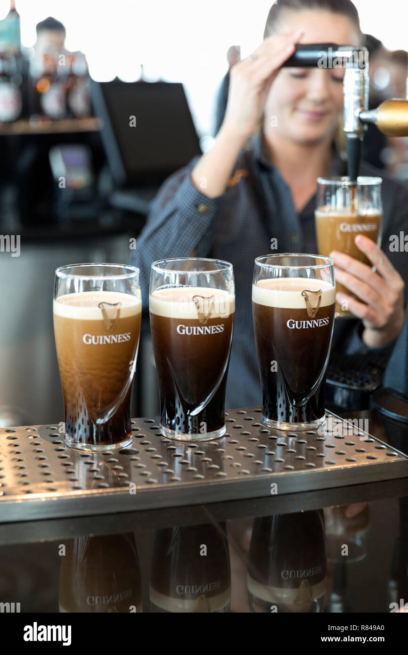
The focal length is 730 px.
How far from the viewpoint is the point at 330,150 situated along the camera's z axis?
1806mm

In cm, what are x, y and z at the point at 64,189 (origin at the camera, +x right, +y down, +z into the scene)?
(-61, -60, 317)

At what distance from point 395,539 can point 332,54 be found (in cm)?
77

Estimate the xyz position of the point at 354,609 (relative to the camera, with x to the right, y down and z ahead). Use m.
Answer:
(0.12, 0.22, 0.58)

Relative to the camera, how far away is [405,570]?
631 mm

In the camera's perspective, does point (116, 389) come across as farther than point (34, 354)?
No

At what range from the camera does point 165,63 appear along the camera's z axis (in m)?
5.41

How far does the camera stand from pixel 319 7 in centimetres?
154

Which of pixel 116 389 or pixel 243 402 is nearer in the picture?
pixel 116 389

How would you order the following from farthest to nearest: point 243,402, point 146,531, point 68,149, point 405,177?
point 405,177
point 68,149
point 243,402
point 146,531

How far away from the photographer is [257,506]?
2.44ft

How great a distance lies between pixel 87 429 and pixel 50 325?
2.05 m

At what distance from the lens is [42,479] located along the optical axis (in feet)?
2.42

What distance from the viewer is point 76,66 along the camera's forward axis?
3.60m

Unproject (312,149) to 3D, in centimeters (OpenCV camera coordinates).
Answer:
(26, -43, 177)

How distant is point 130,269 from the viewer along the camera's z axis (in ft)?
2.77

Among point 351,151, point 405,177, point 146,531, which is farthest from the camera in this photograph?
point 405,177

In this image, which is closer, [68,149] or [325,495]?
[325,495]

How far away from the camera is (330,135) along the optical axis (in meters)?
1.75

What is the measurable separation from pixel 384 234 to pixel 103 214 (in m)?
1.57

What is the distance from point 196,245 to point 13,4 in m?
2.91

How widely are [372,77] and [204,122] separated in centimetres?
135

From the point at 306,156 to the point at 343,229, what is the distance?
0.66 m
